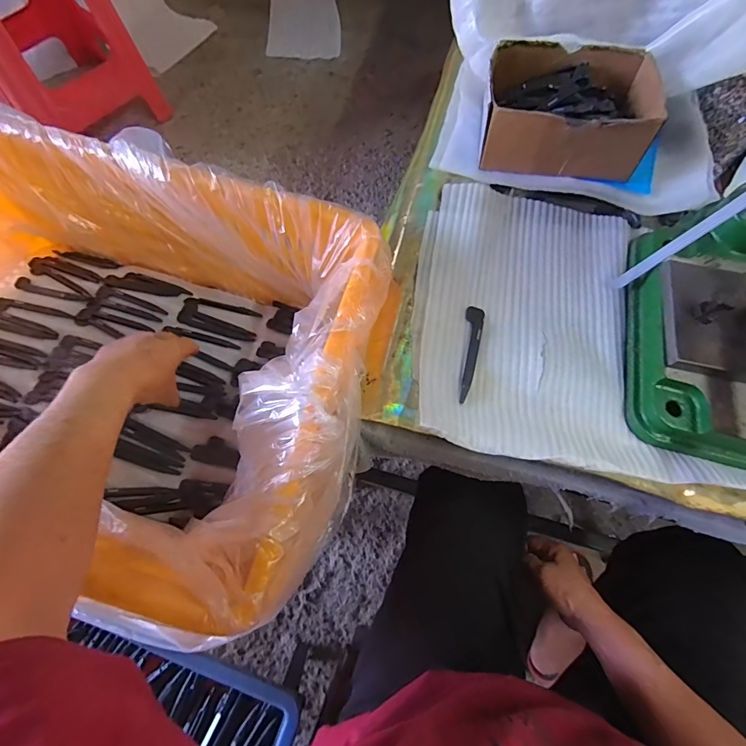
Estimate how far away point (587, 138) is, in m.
0.410
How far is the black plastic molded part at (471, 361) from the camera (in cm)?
37.1
